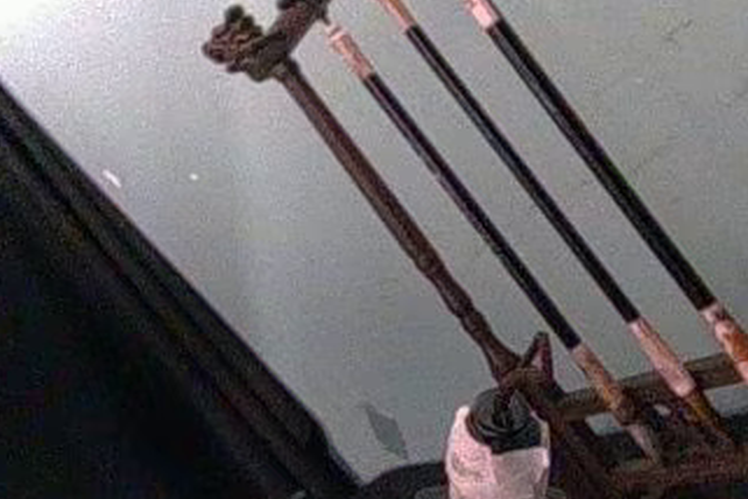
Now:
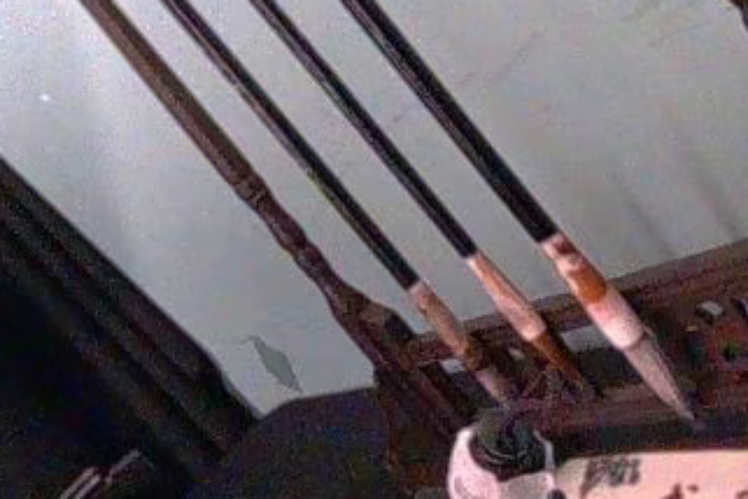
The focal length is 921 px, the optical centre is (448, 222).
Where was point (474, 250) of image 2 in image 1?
[636, 316]
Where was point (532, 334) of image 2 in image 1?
[684, 390]
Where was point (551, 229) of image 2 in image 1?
[710, 299]
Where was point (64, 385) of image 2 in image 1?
[186, 446]
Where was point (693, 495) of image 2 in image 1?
out of view
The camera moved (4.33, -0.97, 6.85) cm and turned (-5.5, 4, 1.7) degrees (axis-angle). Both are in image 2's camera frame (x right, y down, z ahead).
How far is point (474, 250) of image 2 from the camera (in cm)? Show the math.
Same point in image 1: (636, 316)
Lens distortion: small
Without the rotation = (636, 316) rotated by (5.5, -4, -1.7) degrees = (570, 222)
Disparity in x = 570 − 474 = 96 px
Pixels from centre = 570 − 448 = 122 px
Depth = (focal length × move right − pixels from centre × move ahead) / disparity = (921 × 4.33 − 122 × 6.85) / 96 = (3987.93 − 835.7) / 96 = 3152.23 / 96 = 32.8 cm
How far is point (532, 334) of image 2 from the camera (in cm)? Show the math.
Same point in image 1: (684, 390)
Lens distortion: small
Without the rotation = (684, 390) rotated by (5.5, -4, -1.7) degrees = (618, 292)
Disparity in x = 618 − 532 = 86 px
Pixels from centre = 618 − 448 = 170 px
Depth = (focal length × move right − pixels from centre × move ahead) / disparity = (921 × 4.33 − 170 × 6.85) / 86 = (3987.93 − 1164.5) / 86 = 2823.43 / 86 = 32.8 cm
